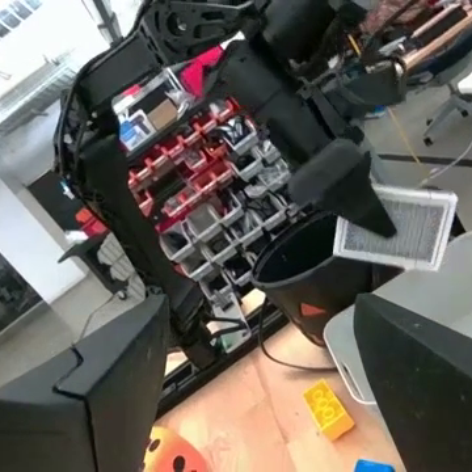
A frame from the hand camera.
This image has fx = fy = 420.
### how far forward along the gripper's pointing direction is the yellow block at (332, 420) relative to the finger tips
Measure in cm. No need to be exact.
24 cm.

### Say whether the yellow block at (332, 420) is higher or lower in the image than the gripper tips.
The yellow block at (332, 420) is lower in the image.

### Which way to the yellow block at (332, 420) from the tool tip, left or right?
That's right.

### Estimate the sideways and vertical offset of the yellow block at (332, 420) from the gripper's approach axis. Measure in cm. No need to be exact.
Go 10 cm to the right and 27 cm down.

